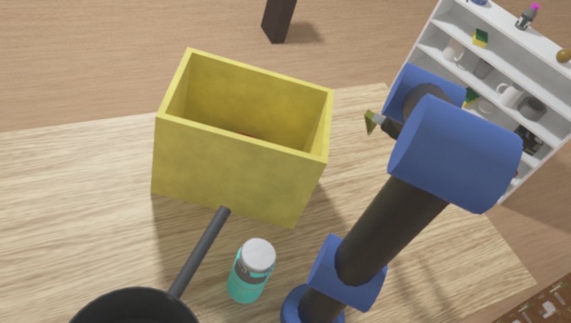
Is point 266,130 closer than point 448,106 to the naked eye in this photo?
No

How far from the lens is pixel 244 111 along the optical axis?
99.9 centimetres

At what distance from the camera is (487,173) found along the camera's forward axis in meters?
0.416

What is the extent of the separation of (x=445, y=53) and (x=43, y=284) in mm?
1956

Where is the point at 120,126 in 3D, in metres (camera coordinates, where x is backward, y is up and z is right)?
(-1.025, 0.077, -0.361)

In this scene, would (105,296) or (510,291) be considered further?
(510,291)

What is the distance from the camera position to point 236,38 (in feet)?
8.522

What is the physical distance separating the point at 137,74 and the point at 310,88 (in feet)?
4.995

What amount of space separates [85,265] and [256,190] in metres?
0.327

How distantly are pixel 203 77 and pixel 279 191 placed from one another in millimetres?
281

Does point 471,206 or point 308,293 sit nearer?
point 471,206

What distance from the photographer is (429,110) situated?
1.391 feet

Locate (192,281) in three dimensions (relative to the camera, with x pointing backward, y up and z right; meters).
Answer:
(-0.844, -0.217, -0.167)

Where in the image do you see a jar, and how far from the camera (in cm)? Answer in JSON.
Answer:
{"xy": [251, 270], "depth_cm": 74.8}

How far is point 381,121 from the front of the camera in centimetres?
87.4

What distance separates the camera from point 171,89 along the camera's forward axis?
32.42 inches

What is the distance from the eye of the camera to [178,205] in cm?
93.6

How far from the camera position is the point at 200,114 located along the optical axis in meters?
1.023
